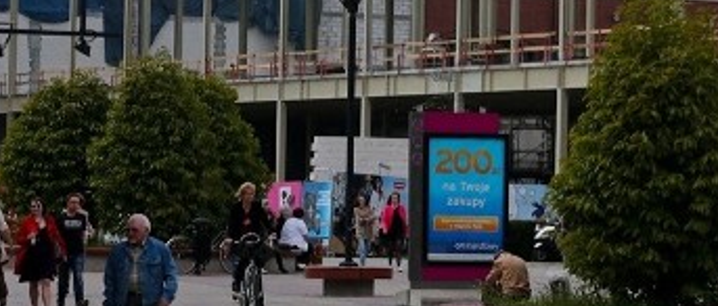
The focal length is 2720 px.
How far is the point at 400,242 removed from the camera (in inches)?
2435

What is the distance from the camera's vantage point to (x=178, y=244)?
5597cm

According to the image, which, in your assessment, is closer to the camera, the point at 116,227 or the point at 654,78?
the point at 654,78

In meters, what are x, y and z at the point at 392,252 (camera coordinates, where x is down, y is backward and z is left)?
(2.12, -58.08, -0.71)

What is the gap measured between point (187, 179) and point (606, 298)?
2689 centimetres

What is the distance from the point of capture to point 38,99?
63.5m

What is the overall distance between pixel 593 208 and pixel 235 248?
21.4 feet

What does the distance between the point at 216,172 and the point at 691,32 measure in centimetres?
2880

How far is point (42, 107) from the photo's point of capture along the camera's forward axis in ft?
208

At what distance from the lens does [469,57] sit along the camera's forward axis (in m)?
67.8

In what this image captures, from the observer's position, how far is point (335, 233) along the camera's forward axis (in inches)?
2625

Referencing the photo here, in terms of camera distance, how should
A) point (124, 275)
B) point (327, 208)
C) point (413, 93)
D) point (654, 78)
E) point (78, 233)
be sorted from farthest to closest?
point (413, 93) → point (327, 208) → point (78, 233) → point (654, 78) → point (124, 275)

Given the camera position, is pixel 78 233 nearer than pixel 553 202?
No

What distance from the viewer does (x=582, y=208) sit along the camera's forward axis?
29.5 metres

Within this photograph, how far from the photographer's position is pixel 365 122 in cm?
6933

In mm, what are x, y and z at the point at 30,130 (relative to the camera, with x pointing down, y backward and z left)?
(-516, -63801, 7741)

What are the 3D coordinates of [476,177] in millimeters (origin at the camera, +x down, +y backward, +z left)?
(330, -37344, -1609)

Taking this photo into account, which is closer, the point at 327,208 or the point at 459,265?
the point at 459,265

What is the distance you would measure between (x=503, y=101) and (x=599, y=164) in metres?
44.8

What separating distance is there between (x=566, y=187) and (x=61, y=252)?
8.02 meters

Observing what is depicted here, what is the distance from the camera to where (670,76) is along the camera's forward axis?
2941 cm

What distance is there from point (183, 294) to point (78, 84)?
22.2m

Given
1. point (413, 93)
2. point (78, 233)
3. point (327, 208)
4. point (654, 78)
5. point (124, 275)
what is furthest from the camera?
point (413, 93)
